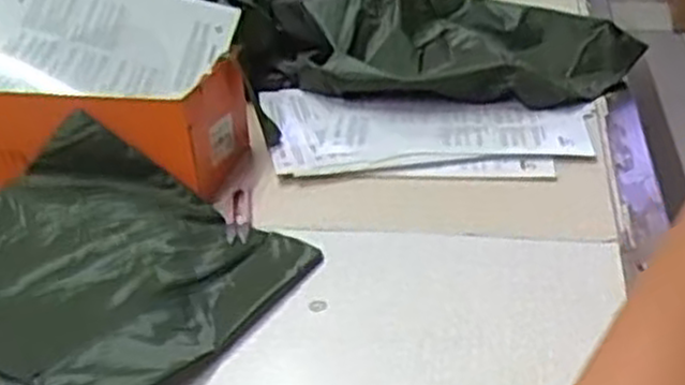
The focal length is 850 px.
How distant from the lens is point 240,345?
642 mm

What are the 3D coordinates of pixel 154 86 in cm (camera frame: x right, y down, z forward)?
(-19.6, -11.0, 90.6)

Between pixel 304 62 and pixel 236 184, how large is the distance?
0.252 m

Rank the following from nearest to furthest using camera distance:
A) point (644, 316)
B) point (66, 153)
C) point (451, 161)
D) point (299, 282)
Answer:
point (644, 316), point (299, 282), point (66, 153), point (451, 161)

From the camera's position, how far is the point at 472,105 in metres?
1.013

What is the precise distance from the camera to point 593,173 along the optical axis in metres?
0.876

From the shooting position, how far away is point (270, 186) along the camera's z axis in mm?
857

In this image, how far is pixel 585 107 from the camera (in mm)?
1031

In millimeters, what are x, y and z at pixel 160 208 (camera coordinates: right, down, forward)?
(-168, 16, 790)

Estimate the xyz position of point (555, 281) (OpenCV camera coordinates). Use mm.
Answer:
(179, 75, 701)

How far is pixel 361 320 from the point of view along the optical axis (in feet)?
2.191

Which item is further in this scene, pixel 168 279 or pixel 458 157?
pixel 458 157

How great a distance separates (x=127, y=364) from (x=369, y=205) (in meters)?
0.322

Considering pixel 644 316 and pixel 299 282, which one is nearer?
pixel 644 316

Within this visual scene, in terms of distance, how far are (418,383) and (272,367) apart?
0.359 feet

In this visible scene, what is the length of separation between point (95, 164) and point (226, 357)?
26.1cm

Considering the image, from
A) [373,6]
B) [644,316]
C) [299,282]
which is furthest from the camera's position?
[373,6]

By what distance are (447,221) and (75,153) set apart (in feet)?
1.144

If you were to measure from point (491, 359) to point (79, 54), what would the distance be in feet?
1.867

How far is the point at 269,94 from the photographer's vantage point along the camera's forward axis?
1.060 metres

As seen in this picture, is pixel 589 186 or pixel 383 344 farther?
pixel 589 186

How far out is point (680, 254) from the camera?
331 millimetres

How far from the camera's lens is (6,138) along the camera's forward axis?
0.818 meters
